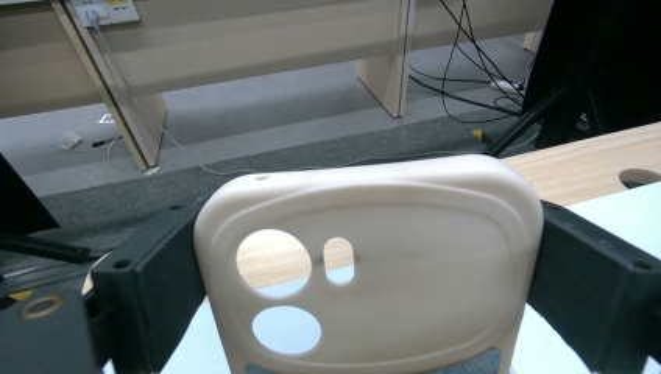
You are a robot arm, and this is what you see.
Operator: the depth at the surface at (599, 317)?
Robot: Around 67 mm.
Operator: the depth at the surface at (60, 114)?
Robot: Around 1964 mm.
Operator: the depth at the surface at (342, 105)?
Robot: Around 1865 mm.
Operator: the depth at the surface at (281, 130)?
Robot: Around 1714 mm.
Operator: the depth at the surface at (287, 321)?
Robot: Around 235 mm.
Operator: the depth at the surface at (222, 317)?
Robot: Around 87 mm.
